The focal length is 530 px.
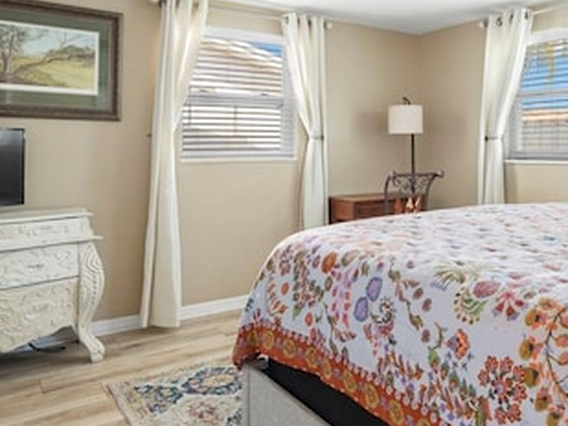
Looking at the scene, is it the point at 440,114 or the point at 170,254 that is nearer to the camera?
the point at 170,254

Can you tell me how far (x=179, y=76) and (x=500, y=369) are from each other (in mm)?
3324

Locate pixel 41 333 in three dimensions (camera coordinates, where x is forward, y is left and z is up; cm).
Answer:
(331, 130, -64)

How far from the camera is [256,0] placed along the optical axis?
4.09 meters

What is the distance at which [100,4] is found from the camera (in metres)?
3.77

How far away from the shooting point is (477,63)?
14.4 ft

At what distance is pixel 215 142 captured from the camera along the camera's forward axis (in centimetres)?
431

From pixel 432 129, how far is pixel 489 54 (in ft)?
3.37

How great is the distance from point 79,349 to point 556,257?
3082 millimetres

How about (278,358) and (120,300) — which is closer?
(278,358)

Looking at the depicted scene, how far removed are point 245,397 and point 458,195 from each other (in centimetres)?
311

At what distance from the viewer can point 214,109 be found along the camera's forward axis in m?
4.27

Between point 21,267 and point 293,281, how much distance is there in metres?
1.91

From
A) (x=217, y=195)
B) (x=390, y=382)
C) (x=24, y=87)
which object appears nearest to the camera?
(x=390, y=382)

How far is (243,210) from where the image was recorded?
442 cm

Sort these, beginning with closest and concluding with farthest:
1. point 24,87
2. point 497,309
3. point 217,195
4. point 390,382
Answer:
point 497,309, point 390,382, point 24,87, point 217,195

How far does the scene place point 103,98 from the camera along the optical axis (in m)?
3.84

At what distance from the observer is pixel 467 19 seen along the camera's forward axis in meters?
4.33

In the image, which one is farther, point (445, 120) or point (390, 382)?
point (445, 120)

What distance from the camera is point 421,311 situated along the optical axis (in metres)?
1.38

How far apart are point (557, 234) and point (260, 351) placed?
48.3 inches

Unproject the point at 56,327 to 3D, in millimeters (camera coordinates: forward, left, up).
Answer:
(3366, 1246, -624)

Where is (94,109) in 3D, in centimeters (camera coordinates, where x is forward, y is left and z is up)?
(382, 125, 73)
